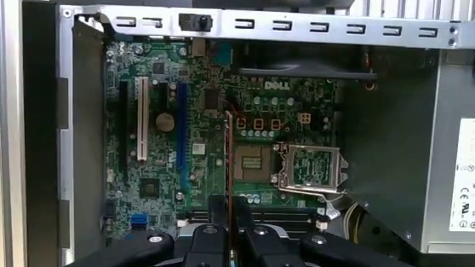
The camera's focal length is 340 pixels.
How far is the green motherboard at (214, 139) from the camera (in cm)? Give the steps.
Real size: about 24.8 cm
Edges: (105, 139), (334, 139)
Size in pixels = 334 - 105 = 229 px
Distance = focal length * real size / size in pixels = 340 * 24.8 / 229 = 36.8 cm
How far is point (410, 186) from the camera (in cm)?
24.3
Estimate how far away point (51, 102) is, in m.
0.199
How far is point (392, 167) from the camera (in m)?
0.265
